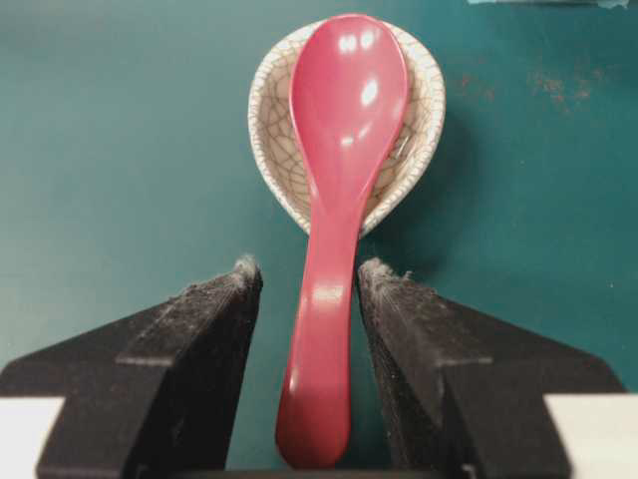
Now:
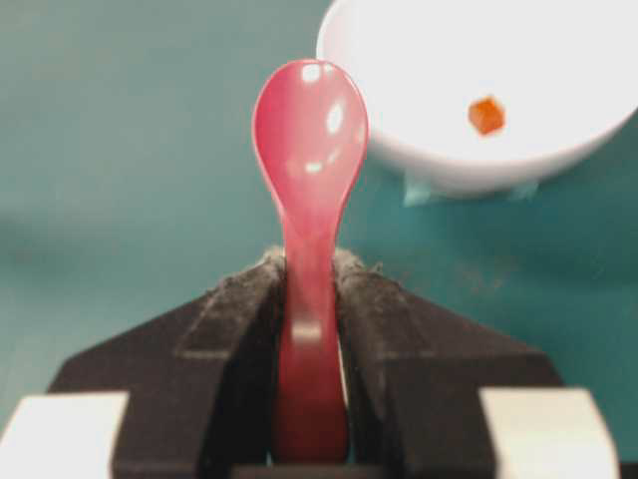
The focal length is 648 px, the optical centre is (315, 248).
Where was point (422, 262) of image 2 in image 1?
[489, 67]
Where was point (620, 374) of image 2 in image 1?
out of view
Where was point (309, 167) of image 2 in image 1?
moved
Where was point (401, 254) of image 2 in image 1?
[463, 57]
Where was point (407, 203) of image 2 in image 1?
[471, 3]
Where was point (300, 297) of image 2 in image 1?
moved
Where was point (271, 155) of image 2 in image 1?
moved
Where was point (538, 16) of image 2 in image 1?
out of view
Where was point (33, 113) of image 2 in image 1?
out of view
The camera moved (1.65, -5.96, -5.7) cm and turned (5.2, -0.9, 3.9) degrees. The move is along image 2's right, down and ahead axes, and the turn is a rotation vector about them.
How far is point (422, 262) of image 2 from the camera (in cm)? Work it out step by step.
Match in image 1: (489, 67)
Lens distortion: small
Corrected for the turn = (489, 67) rotated by (-5.2, 0.9, -3.9) degrees = (486, 117)
Parallax in y = 117 - 262 = -145 px
Pixels from centre = 117 - 248 = -131 px
Depth = (focal length · move down - pixels from centre · move ahead) / parallax = (648 · (-5.96) - (-131) · (-5.7)) / (-145) = (-3862.08 - 746.7) / (-145) = -4608.78 / (-145) = 31.8 cm
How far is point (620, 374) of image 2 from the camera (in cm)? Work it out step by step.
Match in image 1: out of view, so can't triangulate
Estimated depth ≈ 27.2 cm
